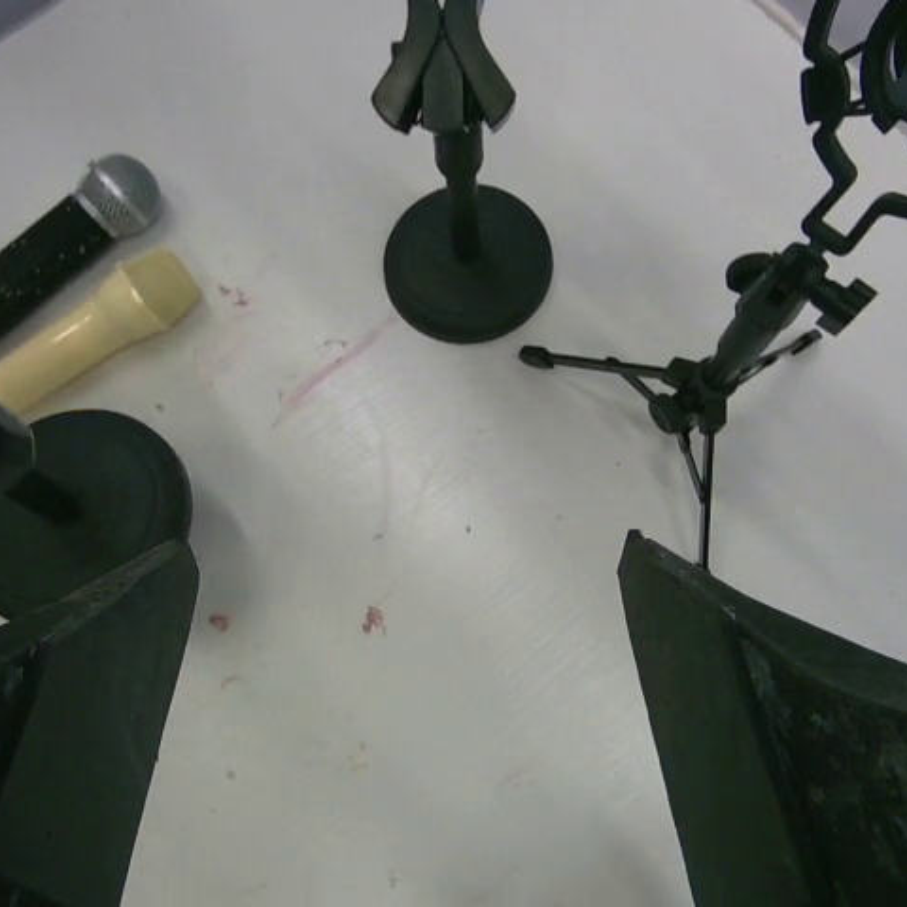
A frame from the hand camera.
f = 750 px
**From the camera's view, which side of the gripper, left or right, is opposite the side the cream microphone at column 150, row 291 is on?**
right

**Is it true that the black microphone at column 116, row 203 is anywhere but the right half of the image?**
yes

